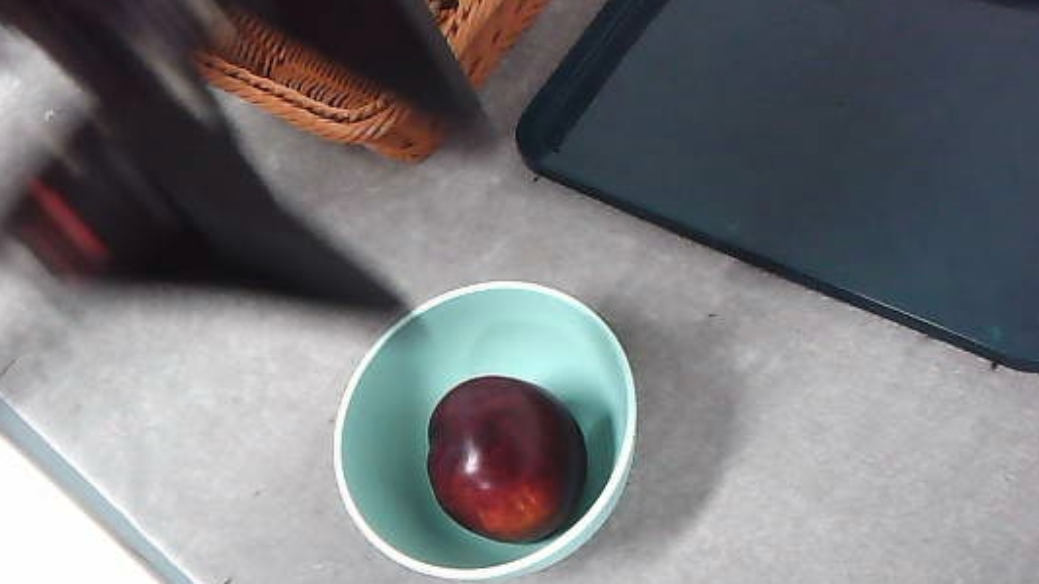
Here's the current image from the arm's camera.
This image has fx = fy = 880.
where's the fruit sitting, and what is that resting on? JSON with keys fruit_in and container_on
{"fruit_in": "mint green bowl", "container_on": "grey surface"}
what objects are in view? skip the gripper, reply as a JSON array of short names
["mint green bowl", "dark red round fruit", "brown wicker basket", "dark tray"]
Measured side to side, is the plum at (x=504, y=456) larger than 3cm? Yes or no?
Yes.
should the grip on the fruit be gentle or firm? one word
gentle
